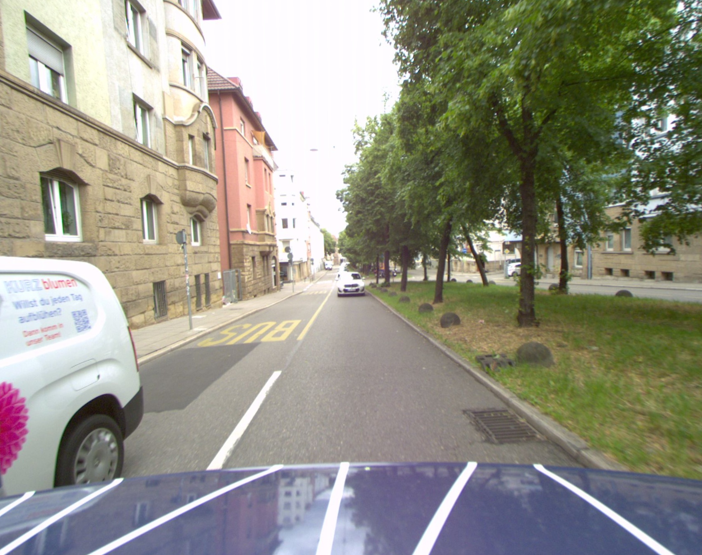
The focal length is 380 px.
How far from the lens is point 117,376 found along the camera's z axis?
3.05 meters

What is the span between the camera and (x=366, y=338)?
944cm

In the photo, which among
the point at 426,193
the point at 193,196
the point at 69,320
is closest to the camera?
the point at 69,320

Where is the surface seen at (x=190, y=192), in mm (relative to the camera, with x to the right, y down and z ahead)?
(-6495, -3458, 15150)

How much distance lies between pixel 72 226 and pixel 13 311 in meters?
8.68

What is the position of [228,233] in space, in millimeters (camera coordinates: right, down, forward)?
(-8037, -2859, 24452)

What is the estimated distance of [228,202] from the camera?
2423cm

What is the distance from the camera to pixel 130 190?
37.9ft

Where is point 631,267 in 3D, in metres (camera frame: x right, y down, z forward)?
(17.98, -0.62, 24.49)

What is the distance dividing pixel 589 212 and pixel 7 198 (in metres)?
14.6

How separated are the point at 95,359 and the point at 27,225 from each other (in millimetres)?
6951

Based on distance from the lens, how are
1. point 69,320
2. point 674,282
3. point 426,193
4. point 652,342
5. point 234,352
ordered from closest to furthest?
point 69,320
point 652,342
point 234,352
point 426,193
point 674,282

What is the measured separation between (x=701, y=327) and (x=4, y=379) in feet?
31.4

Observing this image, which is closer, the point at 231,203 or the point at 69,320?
the point at 69,320

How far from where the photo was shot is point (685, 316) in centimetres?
861

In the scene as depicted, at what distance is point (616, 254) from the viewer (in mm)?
25852

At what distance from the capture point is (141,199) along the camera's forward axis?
39.7ft

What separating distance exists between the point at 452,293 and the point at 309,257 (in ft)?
169

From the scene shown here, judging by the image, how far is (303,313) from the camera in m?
16.1

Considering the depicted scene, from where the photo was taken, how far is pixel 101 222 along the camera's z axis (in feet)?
32.9

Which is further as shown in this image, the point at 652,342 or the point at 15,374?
the point at 652,342

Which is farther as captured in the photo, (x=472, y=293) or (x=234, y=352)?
(x=472, y=293)

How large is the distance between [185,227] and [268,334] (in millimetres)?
7271
